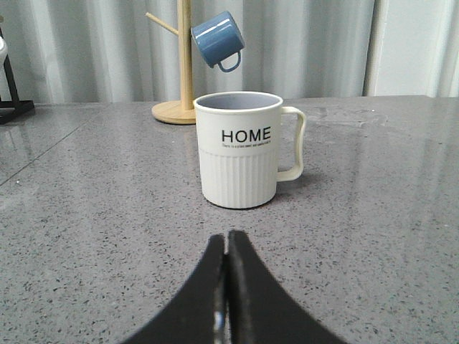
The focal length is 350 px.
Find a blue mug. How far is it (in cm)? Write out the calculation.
Position in the image: (216, 41)
Edge pixels: (201, 54), (241, 34)
Span in the image = √((241 − 201)² + (54 − 34)²) = 45 px
Actual span ≈ 7.3 cm
Distance = focal length × actual span ÷ span in the image = 350 × 7.3 ÷ 45 = 56.8 cm
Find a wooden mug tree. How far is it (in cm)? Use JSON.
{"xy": [184, 65], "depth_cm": 60.9}
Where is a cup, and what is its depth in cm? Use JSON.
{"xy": [239, 150], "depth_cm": 30.6}
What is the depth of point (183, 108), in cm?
63.9
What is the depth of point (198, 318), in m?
0.068
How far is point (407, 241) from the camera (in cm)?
28.1
